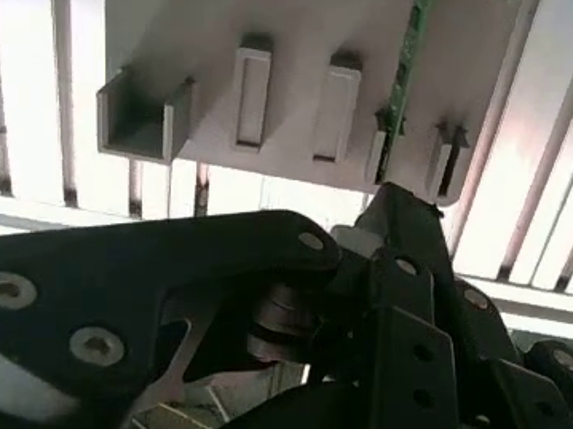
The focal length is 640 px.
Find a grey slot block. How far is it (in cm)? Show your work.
Location: (339, 98)
Endpoints: (326, 162), (347, 58)
Span in the image = √((347 − 326)² + (162 − 58)²) = 106 px
True span ≈ 5.7 cm
Depth = focal length × true span ÷ span in the image = 640 × 5.7 ÷ 106 = 34.4 cm
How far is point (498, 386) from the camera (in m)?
0.101
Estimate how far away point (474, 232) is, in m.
0.400
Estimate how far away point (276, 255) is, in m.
0.108
